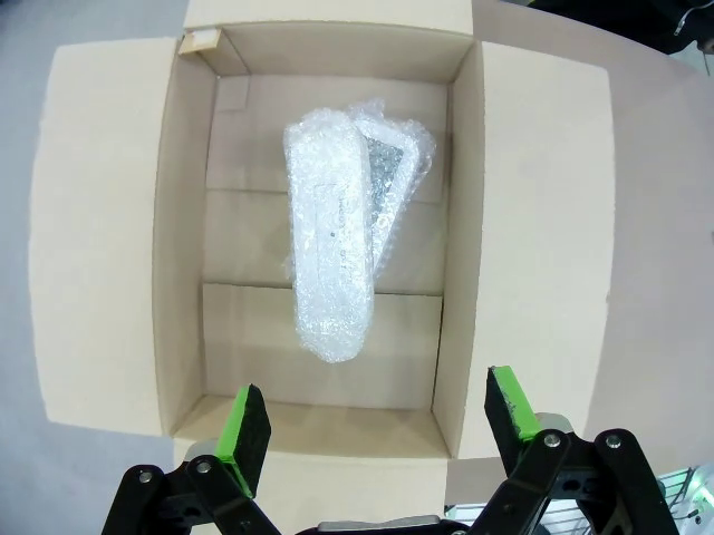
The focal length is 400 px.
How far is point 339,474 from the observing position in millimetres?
314

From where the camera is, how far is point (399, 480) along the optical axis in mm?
312

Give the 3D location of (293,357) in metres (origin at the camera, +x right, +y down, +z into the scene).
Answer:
(-0.064, 0.088, 0.406)

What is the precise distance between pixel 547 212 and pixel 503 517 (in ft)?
0.881

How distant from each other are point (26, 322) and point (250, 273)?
0.373 metres

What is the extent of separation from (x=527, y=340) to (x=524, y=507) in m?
0.252

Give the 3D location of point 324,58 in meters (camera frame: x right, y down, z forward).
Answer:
(-0.030, -0.198, 0.339)

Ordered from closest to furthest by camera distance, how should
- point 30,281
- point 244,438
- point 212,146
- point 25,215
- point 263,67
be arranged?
point 244,438 < point 30,281 < point 263,67 < point 212,146 < point 25,215

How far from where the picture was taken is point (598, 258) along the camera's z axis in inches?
11.38

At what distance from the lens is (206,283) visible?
1.308 ft

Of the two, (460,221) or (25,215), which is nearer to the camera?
(460,221)

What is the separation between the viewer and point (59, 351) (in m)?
0.282

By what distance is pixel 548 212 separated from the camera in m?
0.286

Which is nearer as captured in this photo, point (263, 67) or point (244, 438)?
point (244, 438)

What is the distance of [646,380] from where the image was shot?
0.410 m

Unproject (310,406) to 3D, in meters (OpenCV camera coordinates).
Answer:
(-0.048, 0.142, 0.408)

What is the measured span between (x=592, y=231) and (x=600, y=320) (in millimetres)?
75

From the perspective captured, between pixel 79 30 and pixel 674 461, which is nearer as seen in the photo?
pixel 79 30

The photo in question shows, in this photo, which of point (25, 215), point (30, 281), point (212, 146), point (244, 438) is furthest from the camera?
point (25, 215)

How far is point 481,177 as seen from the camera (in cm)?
29.1

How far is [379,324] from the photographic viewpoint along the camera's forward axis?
1.316ft

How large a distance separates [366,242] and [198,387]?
0.855 ft

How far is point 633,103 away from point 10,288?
864 millimetres
